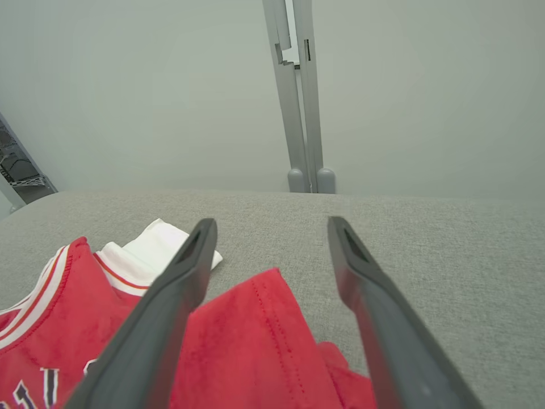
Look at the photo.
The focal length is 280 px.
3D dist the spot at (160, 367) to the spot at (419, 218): 28.3 centimetres
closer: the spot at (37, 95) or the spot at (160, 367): The spot at (160, 367)
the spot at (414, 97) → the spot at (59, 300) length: 57.5 centimetres
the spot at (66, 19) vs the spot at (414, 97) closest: The spot at (414, 97)
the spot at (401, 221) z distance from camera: 28.5 centimetres
